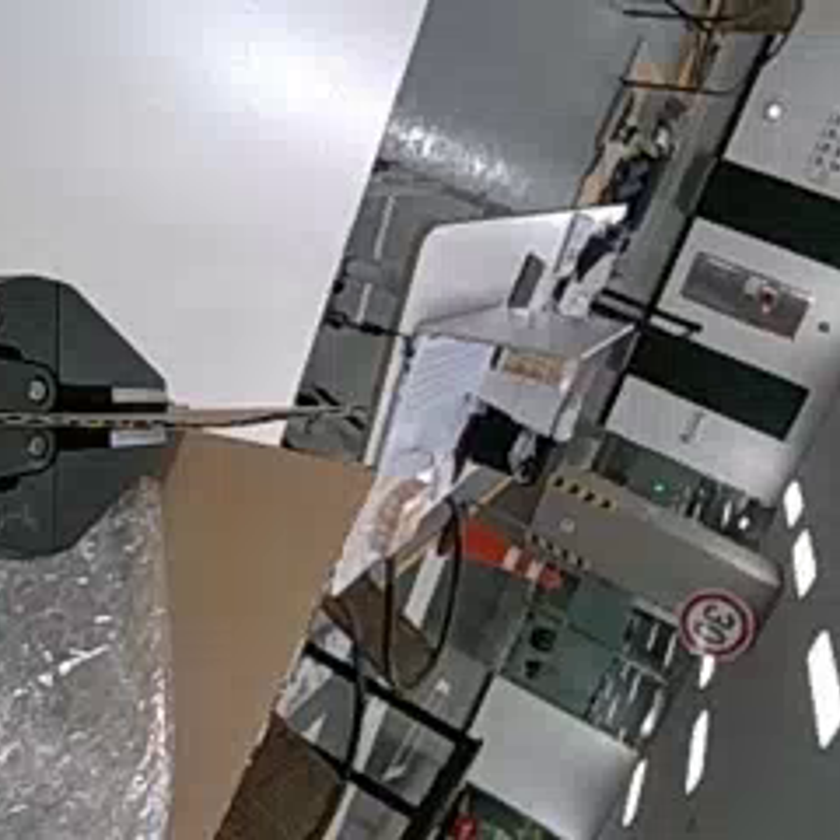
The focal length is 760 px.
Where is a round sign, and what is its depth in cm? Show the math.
Location: (719, 624)
Opposite edges: (680, 626), (754, 626)
Apparent size = 754 − 680 = 74 px
Physical size ≈ 44.7 cm
Depth = focal length × physical size / apparent size = 760 × 44.7 / 74 = 459.1 cm
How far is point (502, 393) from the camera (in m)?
1.448
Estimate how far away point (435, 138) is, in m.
2.723
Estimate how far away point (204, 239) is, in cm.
40.2
